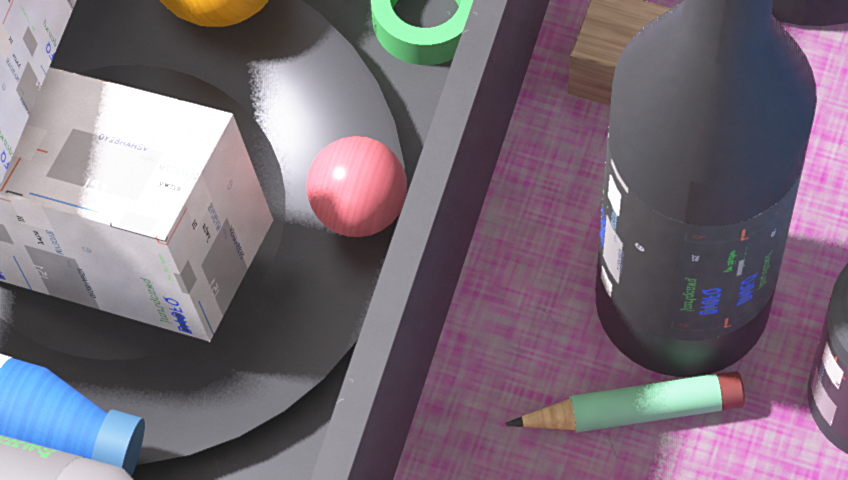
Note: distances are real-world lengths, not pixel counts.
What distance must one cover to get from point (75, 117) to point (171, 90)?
0.11 meters

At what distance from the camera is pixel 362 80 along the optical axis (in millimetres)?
1235

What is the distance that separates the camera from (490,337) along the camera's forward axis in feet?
3.94

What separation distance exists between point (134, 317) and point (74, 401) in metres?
0.06

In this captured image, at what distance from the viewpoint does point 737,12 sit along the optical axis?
95.6cm

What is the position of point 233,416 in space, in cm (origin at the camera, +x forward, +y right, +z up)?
(116.9, -8.0, -7.4)

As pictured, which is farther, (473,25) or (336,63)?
(336,63)

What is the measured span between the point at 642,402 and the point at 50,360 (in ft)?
0.83

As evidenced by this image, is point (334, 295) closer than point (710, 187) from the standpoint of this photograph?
No

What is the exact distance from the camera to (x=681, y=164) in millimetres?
1020

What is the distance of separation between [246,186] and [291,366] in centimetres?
8.0

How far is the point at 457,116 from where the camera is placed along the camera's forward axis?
1.11 m

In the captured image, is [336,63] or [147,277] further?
[336,63]

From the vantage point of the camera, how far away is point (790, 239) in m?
1.22

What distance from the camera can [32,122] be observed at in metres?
1.15

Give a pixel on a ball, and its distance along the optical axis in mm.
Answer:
(356, 186), 1170 mm

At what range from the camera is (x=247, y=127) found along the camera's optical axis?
1239mm

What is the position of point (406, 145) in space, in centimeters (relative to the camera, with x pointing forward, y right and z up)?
(123.8, -0.8, 4.2)
